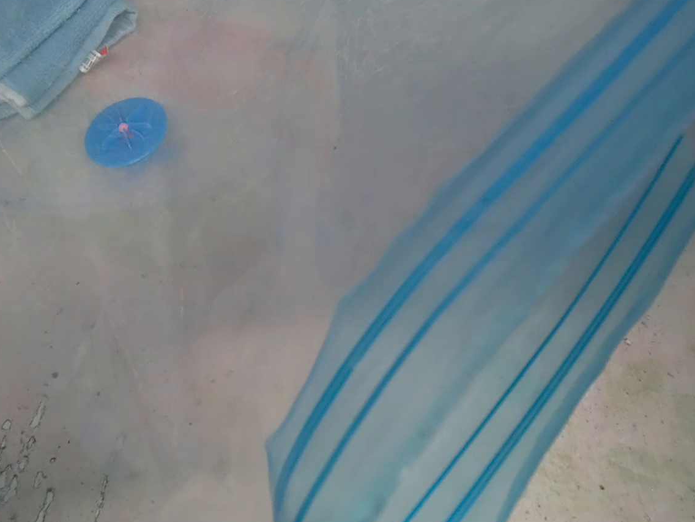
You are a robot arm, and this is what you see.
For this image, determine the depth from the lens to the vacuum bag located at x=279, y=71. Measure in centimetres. Looks like 30.6 centimetres.
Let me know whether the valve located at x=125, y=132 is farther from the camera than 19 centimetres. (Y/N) Y
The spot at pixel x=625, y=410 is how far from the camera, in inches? Depth: 10.8 inches.
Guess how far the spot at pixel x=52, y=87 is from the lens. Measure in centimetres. About 25.3 centimetres.
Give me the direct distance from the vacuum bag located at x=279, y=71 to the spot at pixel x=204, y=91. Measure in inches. It's about 2.3 inches.
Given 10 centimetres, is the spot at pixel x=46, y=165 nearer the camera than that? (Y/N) N
